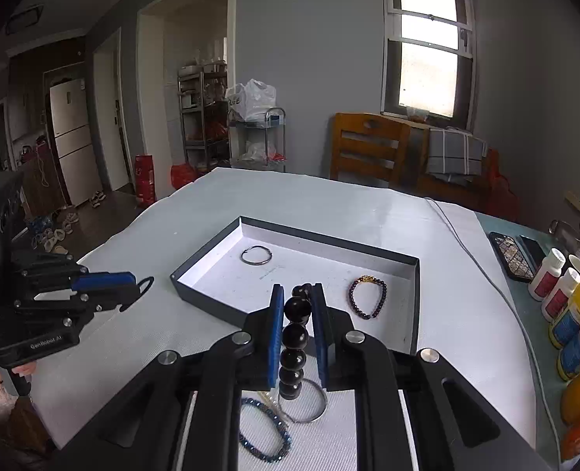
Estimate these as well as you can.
Question: Is the spot at [156, 199] more remote from the camera than the spot at [472, 301]?
Answer: yes

Question: How distant is the spot at [460, 406] from the spot at [195, 319]? Report lengths in inches.
Answer: Looks like 11.4 in.

Question: distance from camera to the spot at [457, 138]? Report lengths in inches.
Answer: Approximately 34.2 in.

Question: Is the gap between the camera and the spot at [166, 107] smaller than 40 in?
Answer: no

Question: farther from camera: the spot at [195, 319] or the spot at [460, 406]?
Answer: The farther one is the spot at [195, 319].

Question: How distant is the spot at [492, 317] from the spot at [457, 138]? Report lengths in inches.
Answer: Best guess: 39.0 in.

Question: I'd like to know the distance between the spot at [156, 199] and the spot at [166, 107]. Report lengths in inches.
Answer: Estimated: 38.5 in.

